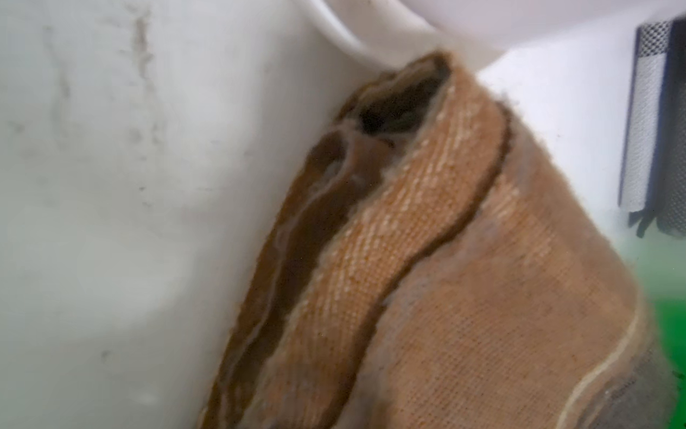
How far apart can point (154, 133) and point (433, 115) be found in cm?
5.6

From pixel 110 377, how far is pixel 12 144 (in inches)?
1.85

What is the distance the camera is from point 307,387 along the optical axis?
7.4cm

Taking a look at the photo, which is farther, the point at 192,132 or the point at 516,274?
the point at 516,274

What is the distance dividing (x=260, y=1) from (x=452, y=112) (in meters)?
0.045

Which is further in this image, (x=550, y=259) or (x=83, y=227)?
(x=550, y=259)

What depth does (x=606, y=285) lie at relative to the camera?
0.427ft

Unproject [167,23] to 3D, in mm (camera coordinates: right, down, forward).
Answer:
(-34, -34, 70)

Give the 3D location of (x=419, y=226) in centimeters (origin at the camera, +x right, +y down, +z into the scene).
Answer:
(1.5, 0.3, 7.9)

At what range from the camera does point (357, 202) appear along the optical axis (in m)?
0.076

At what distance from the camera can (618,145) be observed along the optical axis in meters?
0.203

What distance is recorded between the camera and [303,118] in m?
0.090

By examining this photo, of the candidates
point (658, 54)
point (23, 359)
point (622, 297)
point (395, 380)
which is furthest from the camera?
point (658, 54)

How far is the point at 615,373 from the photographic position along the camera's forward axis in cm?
15.4

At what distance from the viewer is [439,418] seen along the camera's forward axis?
0.094m

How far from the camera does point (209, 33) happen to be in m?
0.074

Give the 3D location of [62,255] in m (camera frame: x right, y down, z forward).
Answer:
(-0.054, 0.007, 0.063)

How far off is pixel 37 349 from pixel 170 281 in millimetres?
27

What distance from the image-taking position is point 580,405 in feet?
0.470

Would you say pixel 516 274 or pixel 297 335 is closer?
pixel 297 335

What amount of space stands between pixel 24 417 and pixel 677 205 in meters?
0.298

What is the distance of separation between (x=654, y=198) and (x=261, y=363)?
0.253 meters

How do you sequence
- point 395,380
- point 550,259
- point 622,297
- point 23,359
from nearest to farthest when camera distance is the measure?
point 23,359
point 395,380
point 550,259
point 622,297
